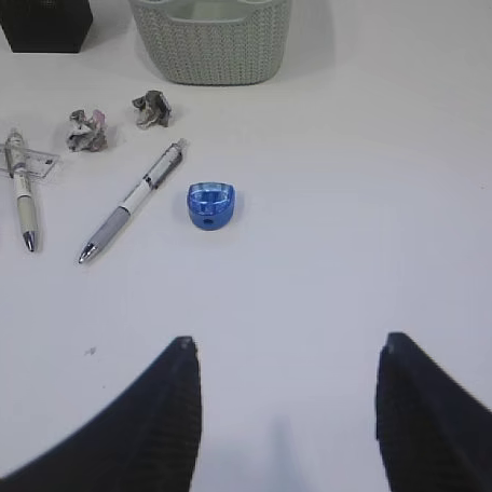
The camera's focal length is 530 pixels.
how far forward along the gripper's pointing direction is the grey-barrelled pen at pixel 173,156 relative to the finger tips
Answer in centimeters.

35.5 cm

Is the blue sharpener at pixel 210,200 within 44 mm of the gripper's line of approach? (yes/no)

No

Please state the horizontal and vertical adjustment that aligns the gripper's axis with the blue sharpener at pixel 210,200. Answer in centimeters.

Left 5.5 cm; down 7.5 cm

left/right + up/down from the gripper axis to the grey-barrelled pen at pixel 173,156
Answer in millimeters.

Left 92 mm; down 54 mm

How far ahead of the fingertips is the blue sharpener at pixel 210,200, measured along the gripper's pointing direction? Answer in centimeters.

30.2 cm

